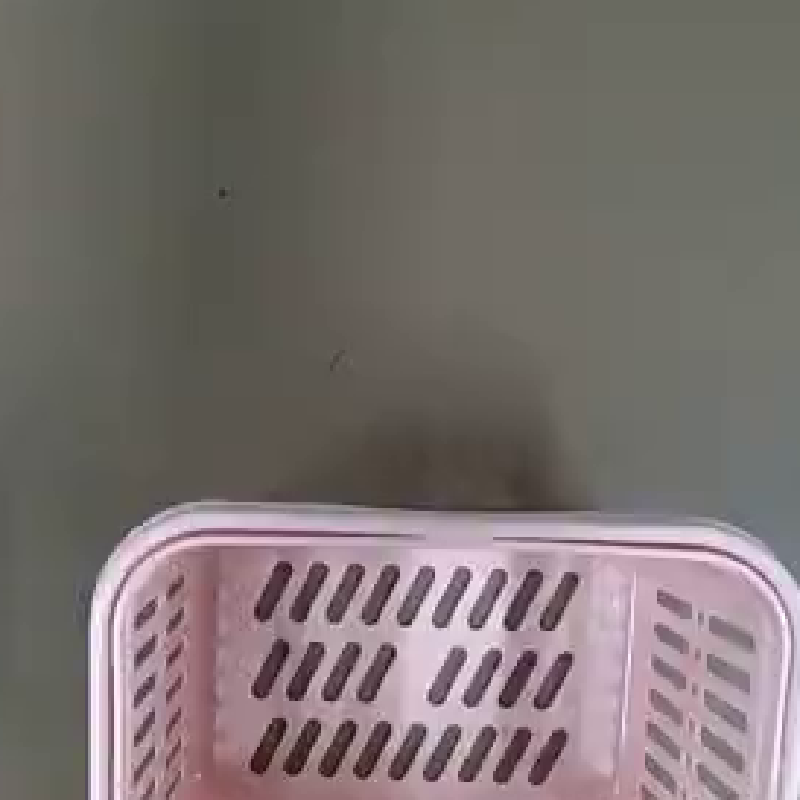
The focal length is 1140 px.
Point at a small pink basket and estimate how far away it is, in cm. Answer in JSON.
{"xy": [398, 740], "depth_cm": 59.2}
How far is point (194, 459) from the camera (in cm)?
57.7
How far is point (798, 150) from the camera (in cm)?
53.9
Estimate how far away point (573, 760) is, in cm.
58.8
